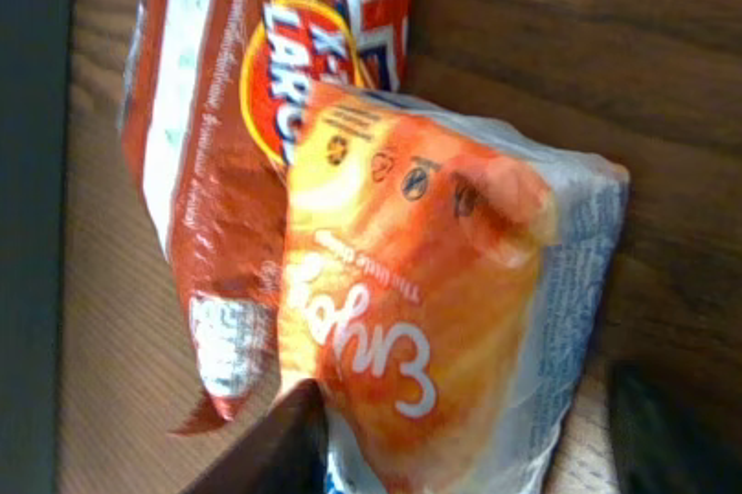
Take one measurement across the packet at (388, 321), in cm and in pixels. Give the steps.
Real span ≈ 4.7 cm
Endpoints: (283, 294), (578, 371)
Apparent span = √((578 − 283)² + (371 − 294)²) = 305 px
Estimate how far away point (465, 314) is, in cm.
7.5
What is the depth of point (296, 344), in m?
0.092
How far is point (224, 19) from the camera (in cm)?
10.6
